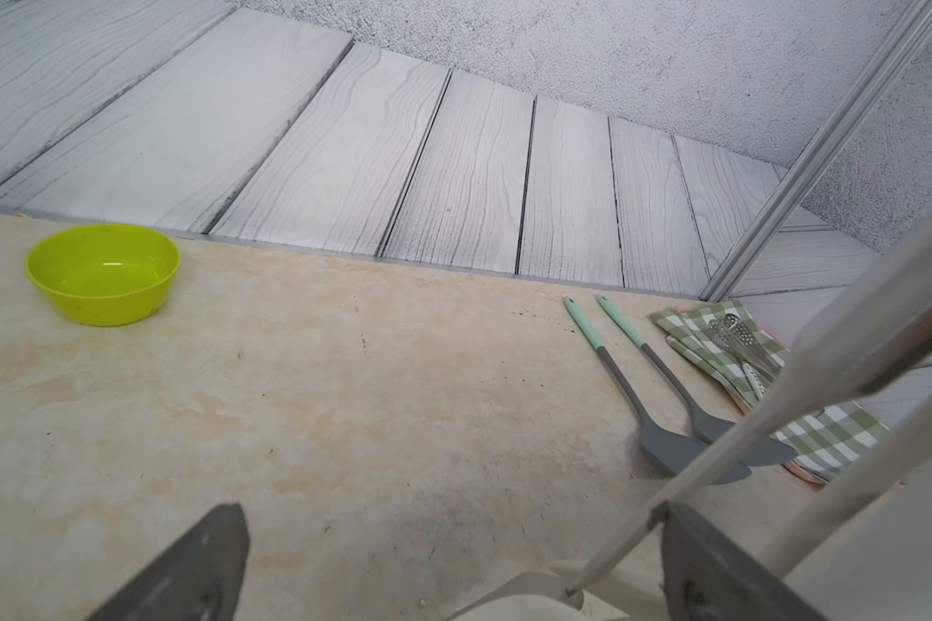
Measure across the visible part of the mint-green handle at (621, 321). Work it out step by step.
Real span ≈ 9.7 cm
Edges: (597, 296), (643, 344)
Span in the image = √((643 − 597)² + (344 − 296)²) = 66 px
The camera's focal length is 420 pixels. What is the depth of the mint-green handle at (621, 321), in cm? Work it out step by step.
Distance = focal length × real span / span in the image = 420 × 9.7 / 66 = 61.7 cm
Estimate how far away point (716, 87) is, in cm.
62.5
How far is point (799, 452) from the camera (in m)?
0.531
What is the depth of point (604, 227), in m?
0.696
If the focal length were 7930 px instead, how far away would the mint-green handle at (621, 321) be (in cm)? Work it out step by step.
Distance = focal length × real span / span in the image = 7930 × 9.7 / 66 = 1165.5 cm
